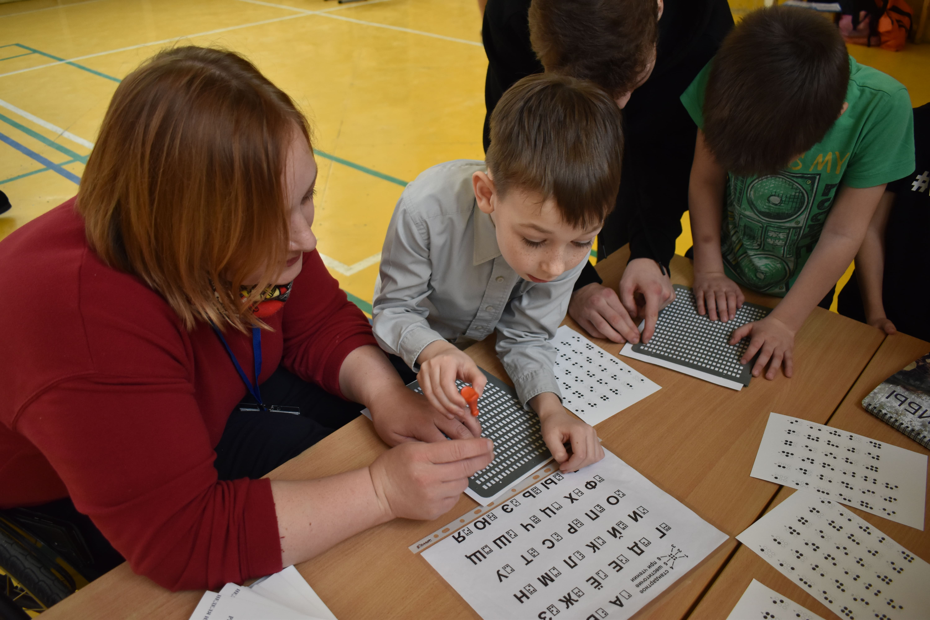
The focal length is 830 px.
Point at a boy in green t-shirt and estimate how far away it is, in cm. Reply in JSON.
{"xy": [788, 170], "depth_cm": 127.0}
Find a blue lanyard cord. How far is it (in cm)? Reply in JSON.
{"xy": [257, 362], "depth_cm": 108.2}
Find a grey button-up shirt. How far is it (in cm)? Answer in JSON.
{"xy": [463, 283], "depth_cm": 119.6}
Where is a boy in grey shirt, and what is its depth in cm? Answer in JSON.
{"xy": [504, 250], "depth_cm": 106.5}
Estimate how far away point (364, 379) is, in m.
1.099
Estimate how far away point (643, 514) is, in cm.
92.5
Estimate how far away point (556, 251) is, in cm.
102.2
